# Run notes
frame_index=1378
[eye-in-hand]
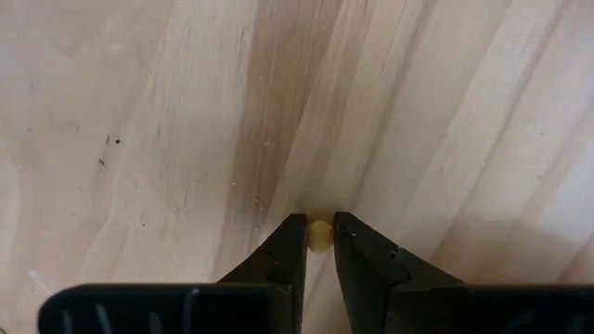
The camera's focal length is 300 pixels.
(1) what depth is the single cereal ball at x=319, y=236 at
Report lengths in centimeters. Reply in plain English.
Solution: It's 10.2 cm away.
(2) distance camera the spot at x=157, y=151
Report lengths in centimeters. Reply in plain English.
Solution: Approximately 9.8 cm.
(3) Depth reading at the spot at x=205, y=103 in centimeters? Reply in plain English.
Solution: 9.4 cm or so.
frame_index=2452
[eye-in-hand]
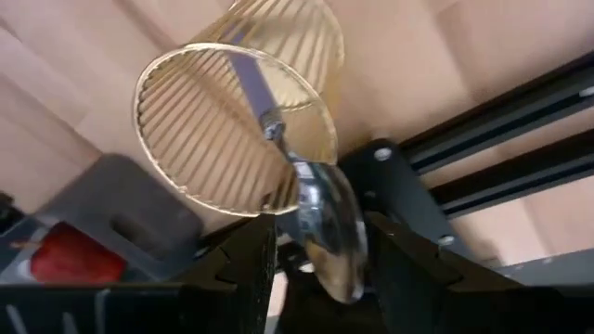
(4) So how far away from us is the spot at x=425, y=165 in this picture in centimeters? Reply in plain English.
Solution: 20.8 cm from the camera.
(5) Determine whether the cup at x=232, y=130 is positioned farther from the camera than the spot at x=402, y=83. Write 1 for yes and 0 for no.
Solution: 1
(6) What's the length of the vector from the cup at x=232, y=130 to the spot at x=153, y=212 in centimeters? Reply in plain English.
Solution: It's about 11.7 cm.
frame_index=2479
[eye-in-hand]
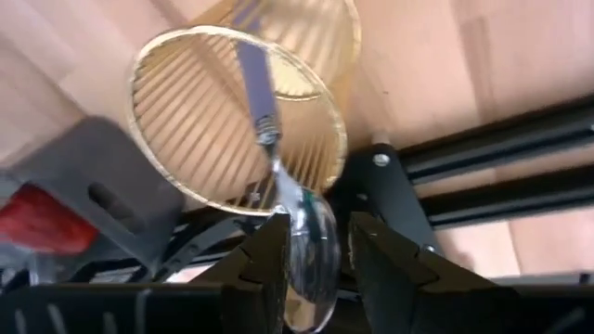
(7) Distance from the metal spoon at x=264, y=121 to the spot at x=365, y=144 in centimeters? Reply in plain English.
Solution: They're about 11.8 cm apart.
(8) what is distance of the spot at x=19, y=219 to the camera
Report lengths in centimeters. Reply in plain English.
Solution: Its depth is about 28.1 cm.
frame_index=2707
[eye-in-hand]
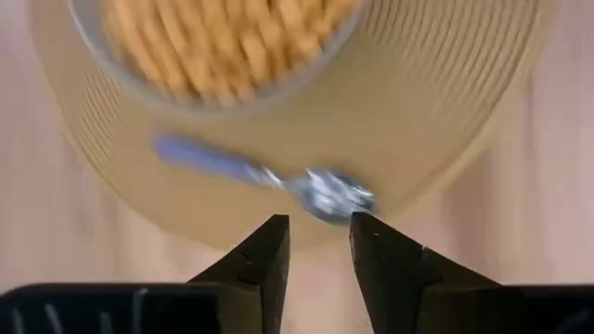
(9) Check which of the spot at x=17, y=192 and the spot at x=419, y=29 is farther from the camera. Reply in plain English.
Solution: The spot at x=17, y=192.
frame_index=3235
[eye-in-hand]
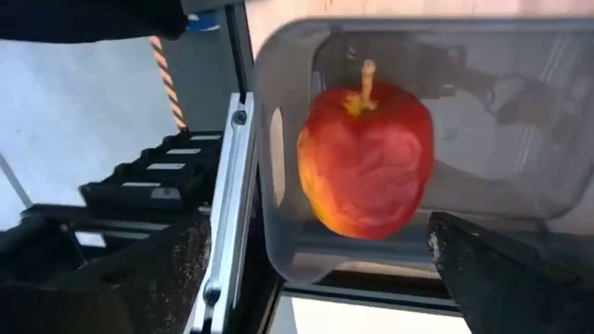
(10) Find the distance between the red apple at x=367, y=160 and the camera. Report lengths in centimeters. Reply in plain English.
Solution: Depth: 13.4 cm.
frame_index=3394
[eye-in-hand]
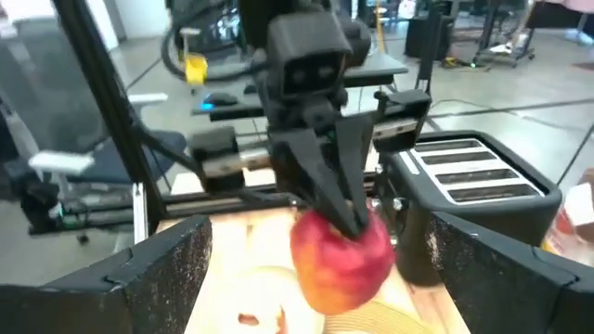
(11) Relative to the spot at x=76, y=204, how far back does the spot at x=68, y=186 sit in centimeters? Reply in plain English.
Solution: I'd say 73.2 cm.
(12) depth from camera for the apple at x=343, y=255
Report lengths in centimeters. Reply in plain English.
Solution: 18.8 cm from the camera.
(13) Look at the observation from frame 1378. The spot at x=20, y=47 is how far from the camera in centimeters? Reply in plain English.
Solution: Roughly 8.7 cm.
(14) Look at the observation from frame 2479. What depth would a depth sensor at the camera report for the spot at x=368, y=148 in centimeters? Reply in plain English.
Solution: Its depth is about 19.7 cm.
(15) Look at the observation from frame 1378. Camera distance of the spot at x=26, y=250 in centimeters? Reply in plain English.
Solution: Looks like 10.9 cm.
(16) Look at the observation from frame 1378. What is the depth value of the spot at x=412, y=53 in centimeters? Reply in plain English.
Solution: Around 9.0 cm.
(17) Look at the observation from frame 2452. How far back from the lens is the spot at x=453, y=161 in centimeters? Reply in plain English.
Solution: It's 20.2 cm away.
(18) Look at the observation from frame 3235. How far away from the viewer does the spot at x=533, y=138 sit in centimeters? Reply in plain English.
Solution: Approximately 17.7 cm.
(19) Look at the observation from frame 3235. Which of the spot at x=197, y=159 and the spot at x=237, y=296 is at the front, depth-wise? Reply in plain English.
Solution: Closer: the spot at x=237, y=296
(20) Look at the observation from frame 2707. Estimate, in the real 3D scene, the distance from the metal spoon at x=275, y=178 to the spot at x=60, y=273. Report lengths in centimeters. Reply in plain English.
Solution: Just about 22.2 cm.
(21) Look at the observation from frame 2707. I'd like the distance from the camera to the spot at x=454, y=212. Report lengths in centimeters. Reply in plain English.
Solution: The camera is 18.9 cm from the spot at x=454, y=212.
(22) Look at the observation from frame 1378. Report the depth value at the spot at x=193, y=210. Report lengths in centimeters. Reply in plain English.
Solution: 10.5 cm.
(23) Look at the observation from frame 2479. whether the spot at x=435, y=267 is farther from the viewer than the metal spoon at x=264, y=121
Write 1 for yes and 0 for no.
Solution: 0
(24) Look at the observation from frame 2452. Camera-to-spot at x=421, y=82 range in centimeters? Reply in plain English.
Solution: 19.2 cm or so.
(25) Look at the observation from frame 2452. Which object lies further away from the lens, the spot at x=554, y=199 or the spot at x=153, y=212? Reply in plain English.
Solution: the spot at x=153, y=212
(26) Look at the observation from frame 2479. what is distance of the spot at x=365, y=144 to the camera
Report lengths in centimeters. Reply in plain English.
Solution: 22.1 cm, roughly.
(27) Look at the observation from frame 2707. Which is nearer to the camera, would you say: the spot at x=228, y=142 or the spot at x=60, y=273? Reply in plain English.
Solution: The spot at x=228, y=142 is closer.
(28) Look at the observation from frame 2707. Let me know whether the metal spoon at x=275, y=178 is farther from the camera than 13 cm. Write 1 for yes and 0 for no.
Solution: 1
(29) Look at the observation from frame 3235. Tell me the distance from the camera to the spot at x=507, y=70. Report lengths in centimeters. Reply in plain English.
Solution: Looks like 16.5 cm.
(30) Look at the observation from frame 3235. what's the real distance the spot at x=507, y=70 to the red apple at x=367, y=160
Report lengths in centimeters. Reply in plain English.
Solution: That's roughly 10.4 cm.
